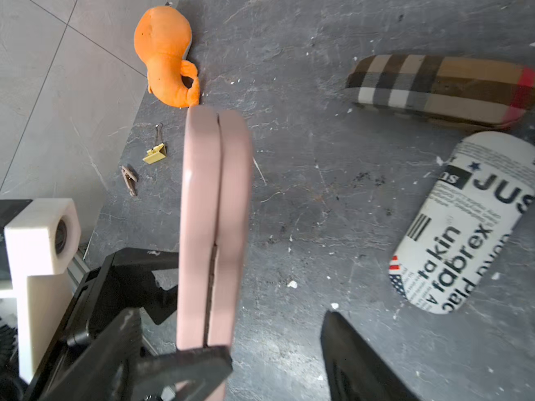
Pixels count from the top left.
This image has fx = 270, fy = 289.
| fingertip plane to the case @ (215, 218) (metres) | 0.03 |
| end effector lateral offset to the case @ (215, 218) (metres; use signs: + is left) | 0.01 |
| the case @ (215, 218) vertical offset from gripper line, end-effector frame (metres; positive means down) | -0.02 |
